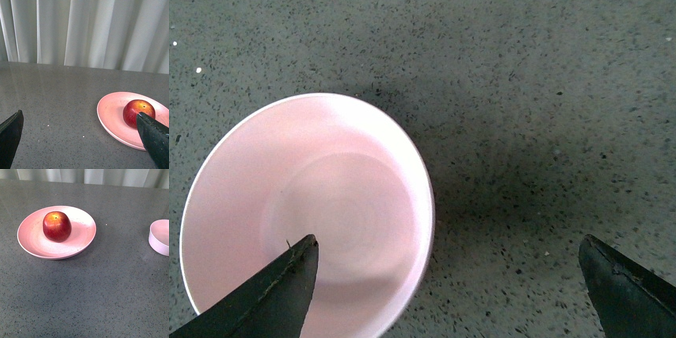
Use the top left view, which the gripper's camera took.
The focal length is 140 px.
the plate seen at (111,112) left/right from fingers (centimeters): 13.8 to the right
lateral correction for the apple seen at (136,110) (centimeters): 17.6 to the right
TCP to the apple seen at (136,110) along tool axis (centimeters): 20.7
